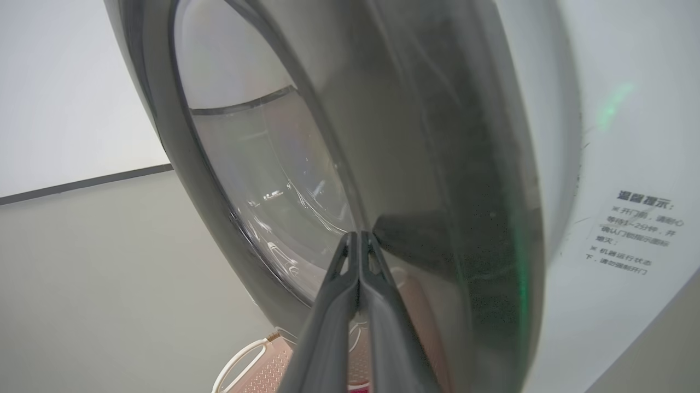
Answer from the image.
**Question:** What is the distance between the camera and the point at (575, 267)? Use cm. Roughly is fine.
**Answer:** approximately 18 centimeters

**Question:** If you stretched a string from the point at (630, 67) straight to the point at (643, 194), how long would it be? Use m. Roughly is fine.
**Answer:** approximately 0.07 meters

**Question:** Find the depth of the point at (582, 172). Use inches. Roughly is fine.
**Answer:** approximately 6 inches

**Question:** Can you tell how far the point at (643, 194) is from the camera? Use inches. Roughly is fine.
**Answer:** approximately 6 inches

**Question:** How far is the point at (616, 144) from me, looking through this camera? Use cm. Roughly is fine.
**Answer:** approximately 14 centimeters

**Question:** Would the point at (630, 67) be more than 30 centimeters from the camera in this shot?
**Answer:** no

